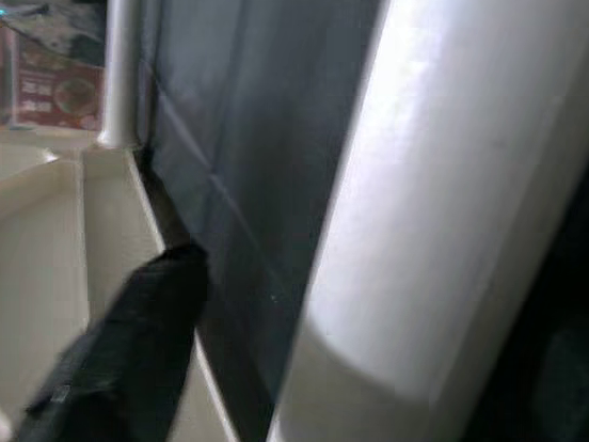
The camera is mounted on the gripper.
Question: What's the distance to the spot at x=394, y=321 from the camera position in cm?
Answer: 7.0

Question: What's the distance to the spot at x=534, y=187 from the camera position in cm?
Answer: 6.2

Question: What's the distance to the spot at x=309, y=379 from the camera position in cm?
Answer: 8.2

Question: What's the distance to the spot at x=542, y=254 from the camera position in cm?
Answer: 6.9

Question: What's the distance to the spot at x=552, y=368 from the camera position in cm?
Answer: 6.8

